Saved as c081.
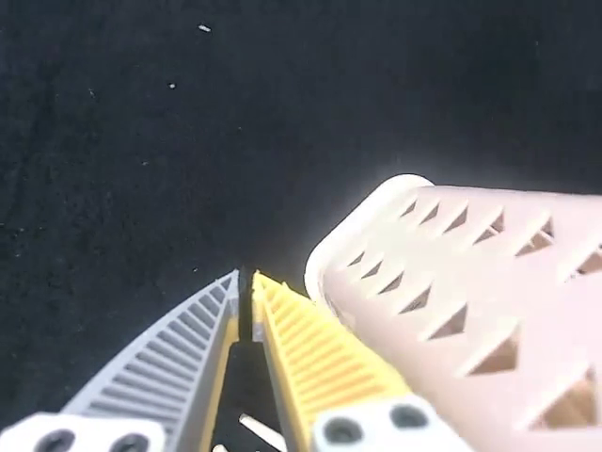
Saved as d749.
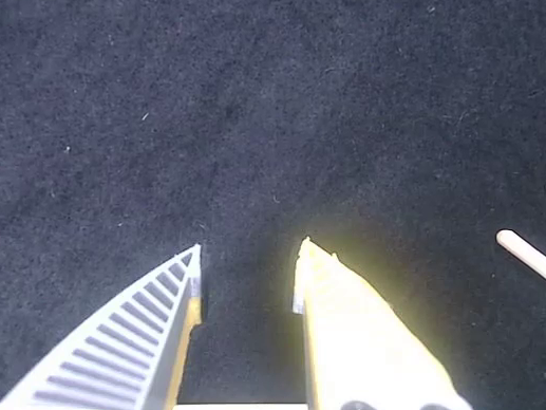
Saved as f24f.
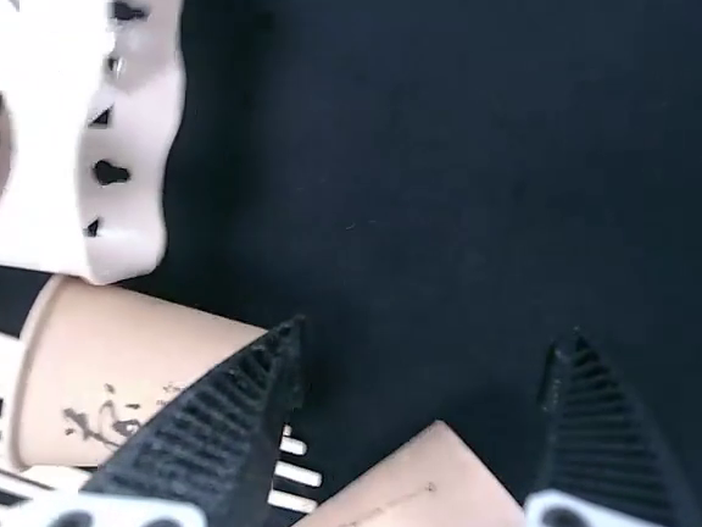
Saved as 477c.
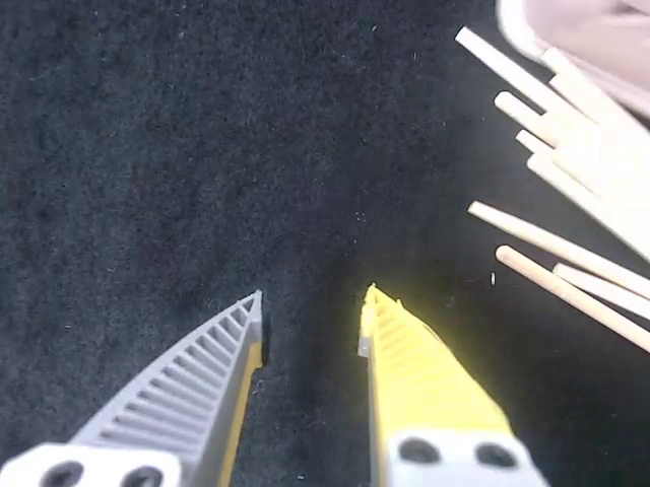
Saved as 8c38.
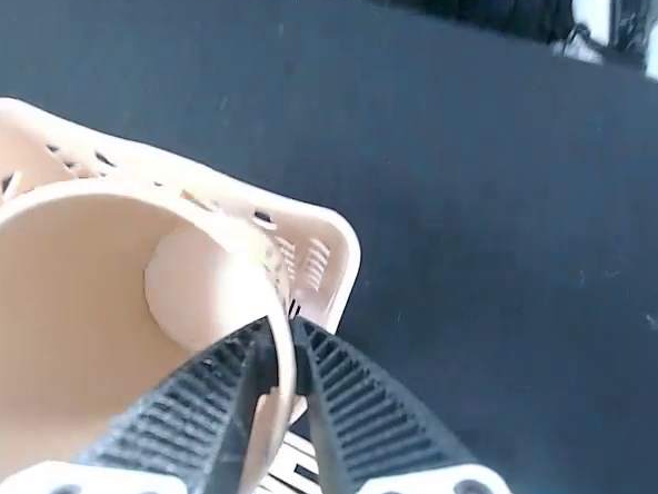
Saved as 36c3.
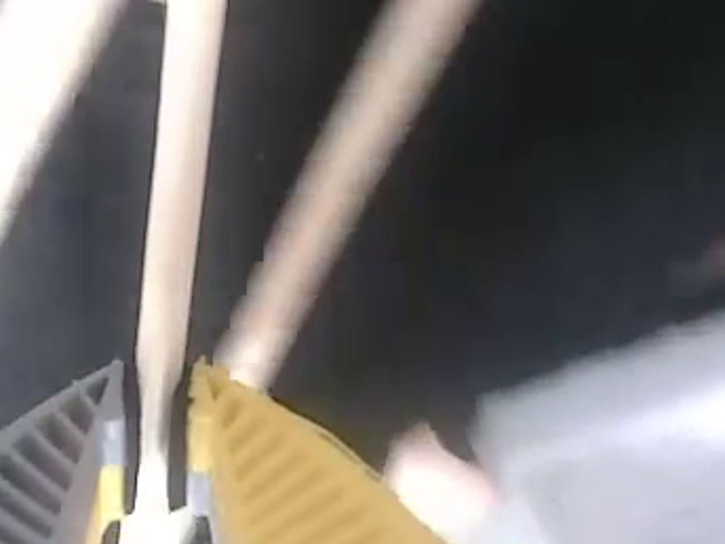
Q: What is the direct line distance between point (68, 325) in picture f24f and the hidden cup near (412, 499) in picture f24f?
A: 13.5 cm
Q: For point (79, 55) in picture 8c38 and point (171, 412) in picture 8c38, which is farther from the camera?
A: point (79, 55) in picture 8c38
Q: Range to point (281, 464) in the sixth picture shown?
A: 11.1 cm
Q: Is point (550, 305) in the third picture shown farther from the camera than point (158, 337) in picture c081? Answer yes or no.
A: yes
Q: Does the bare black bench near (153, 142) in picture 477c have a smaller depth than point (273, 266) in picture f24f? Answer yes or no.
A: yes
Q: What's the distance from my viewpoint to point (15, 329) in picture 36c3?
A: 14.9 cm
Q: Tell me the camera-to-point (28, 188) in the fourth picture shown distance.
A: 16.1 cm
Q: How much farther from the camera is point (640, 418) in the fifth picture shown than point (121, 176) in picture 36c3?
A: 17.2 cm
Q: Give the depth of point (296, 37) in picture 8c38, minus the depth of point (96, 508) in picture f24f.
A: 27.6 cm
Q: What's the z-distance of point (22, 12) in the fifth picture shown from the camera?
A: 34.8 cm
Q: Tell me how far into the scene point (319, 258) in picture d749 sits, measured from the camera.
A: 12.4 cm
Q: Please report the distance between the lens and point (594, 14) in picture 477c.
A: 15.4 cm
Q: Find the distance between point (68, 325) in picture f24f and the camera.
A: 18.2 cm
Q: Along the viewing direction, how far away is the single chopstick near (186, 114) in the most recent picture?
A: 13.7 cm
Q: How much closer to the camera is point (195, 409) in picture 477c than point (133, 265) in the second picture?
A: 7.0 cm
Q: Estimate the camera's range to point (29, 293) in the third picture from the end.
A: 15.9 cm
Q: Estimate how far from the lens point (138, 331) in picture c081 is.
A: 17.8 cm
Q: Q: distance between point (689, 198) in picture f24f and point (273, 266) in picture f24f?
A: 18.1 cm
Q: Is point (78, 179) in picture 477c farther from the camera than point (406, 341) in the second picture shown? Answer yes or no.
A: yes
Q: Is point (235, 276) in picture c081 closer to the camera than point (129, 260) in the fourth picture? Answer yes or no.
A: yes
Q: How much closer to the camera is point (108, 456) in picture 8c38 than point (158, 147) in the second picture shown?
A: 7.5 cm
